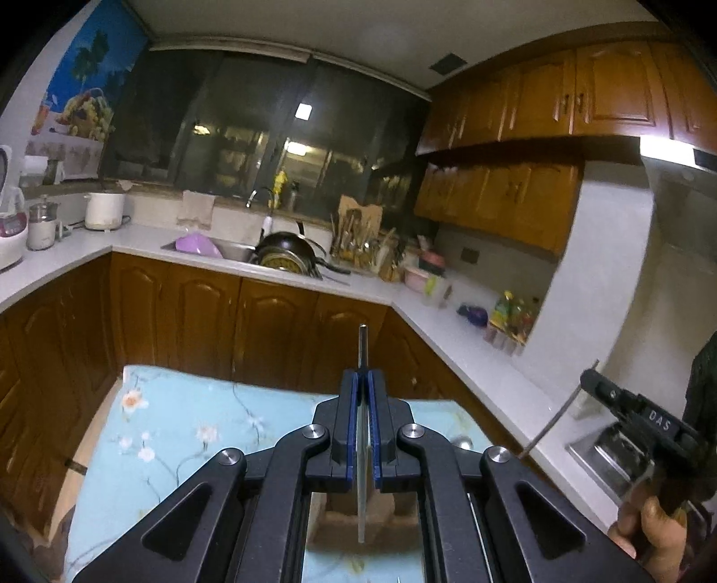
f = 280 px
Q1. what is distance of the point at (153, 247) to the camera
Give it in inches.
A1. 37.8 in

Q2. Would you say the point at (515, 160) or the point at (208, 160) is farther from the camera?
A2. the point at (208, 160)

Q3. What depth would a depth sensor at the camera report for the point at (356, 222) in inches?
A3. 59.4 in

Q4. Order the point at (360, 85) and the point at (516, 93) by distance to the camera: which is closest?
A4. the point at (516, 93)

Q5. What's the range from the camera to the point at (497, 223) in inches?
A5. 43.9 in

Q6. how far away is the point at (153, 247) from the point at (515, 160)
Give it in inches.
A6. 66.5 in

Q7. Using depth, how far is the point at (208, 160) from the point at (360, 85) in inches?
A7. 45.6 in

